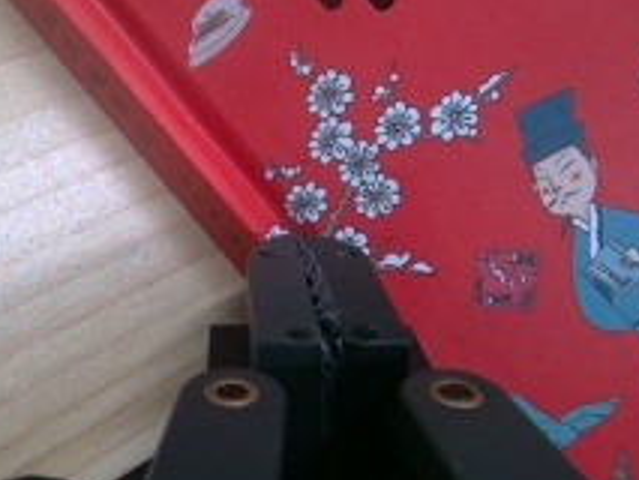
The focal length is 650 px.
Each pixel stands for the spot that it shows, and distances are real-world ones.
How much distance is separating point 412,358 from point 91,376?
5.0cm

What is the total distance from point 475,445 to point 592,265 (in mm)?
47

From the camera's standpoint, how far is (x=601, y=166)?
96 mm

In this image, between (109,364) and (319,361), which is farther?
(109,364)

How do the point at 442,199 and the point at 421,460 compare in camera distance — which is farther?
the point at 442,199

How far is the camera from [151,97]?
0.316 ft

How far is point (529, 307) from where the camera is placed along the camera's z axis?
0.102 metres

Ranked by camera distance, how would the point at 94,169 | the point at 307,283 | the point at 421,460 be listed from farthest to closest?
the point at 94,169 → the point at 307,283 → the point at 421,460

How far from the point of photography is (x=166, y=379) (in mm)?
102

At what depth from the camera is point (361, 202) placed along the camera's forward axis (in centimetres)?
10.0

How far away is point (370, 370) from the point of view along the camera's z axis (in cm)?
7.3

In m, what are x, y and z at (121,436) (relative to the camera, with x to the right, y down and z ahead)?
(-0.030, 0.030, 0.095)

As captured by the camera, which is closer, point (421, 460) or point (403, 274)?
point (421, 460)

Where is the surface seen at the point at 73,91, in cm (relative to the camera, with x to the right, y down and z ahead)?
(-4.2, -2.5, 10.8)

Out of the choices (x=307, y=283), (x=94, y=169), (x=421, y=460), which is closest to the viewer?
(x=421, y=460)

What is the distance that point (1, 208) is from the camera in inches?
3.76

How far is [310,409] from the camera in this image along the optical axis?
0.073 meters

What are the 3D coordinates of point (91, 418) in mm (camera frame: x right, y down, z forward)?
(-35, 27, 94)

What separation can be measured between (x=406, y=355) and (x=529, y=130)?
0.041 metres

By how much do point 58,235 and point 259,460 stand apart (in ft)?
0.193

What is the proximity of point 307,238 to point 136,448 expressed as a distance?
0.042 m

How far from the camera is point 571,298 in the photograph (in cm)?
10.1

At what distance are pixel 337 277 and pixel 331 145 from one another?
0.023m
